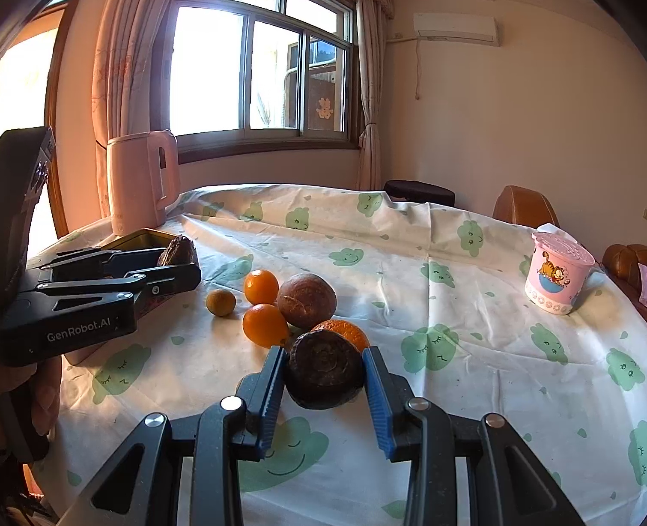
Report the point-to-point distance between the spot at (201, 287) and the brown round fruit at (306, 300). My estimate is 0.15 metres.
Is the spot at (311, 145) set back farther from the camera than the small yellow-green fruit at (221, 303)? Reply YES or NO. YES
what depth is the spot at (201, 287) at 0.28 metres or so.
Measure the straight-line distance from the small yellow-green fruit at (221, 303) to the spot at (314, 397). They're about 0.16 metres apart.
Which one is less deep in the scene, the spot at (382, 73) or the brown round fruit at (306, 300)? The brown round fruit at (306, 300), by the look of it.
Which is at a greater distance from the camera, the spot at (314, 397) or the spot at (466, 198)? My answer is the spot at (466, 198).
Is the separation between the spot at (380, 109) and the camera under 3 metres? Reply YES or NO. YES
